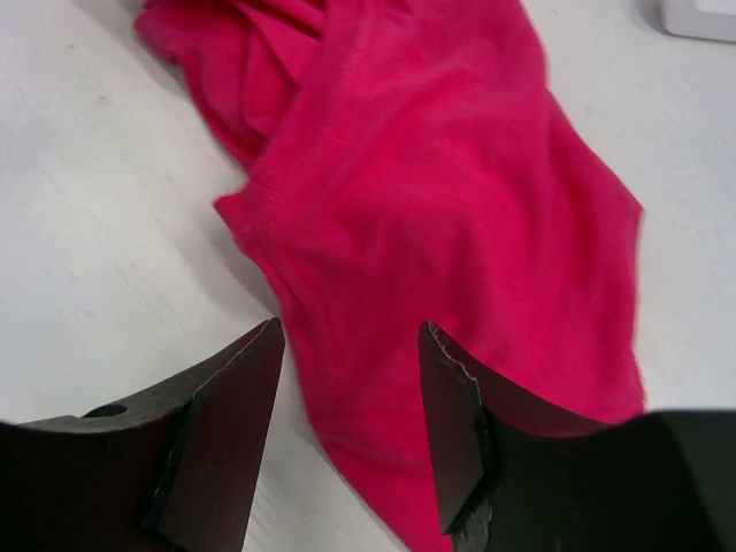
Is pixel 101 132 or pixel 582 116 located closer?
pixel 101 132

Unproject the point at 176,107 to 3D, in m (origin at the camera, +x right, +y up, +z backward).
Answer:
(-0.098, 0.089, -0.228)

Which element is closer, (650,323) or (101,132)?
(101,132)

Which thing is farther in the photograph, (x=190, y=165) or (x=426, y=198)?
(x=190, y=165)

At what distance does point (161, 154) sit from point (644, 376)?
272mm

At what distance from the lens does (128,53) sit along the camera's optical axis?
0.230 m

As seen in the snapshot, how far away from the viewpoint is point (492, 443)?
0.064 meters

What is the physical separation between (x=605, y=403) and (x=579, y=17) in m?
0.241

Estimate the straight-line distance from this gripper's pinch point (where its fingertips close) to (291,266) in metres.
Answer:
0.049

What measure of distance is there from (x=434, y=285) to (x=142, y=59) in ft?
0.627

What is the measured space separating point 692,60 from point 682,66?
0.033ft

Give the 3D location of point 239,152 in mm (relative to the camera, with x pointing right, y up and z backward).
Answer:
(-62, 63, -217)

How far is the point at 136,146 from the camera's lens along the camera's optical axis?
22.0cm

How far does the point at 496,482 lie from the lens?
0.063m

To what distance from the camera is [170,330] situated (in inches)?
7.98

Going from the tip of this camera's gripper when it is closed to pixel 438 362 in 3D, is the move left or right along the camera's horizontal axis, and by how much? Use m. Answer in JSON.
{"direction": "right", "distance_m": 0.024}

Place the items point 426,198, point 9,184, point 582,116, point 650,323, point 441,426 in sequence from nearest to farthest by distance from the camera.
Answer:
point 441,426 → point 426,198 → point 9,184 → point 650,323 → point 582,116

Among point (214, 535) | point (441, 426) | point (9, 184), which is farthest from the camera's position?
point (9, 184)

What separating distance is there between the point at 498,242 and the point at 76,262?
18.8 centimetres

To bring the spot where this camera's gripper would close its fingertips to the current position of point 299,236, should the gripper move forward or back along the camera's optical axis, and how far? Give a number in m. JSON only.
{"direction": "forward", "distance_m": 0.029}

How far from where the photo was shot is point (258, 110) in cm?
20.7

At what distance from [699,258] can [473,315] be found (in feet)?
0.549

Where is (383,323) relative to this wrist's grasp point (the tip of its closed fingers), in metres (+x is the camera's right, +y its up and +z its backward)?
(0.013, -0.001, -0.043)

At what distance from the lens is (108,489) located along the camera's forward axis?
56mm

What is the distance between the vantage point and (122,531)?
0.061m

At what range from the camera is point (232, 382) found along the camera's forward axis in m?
0.097

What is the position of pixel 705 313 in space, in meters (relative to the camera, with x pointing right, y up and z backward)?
(0.189, -0.017, -0.249)
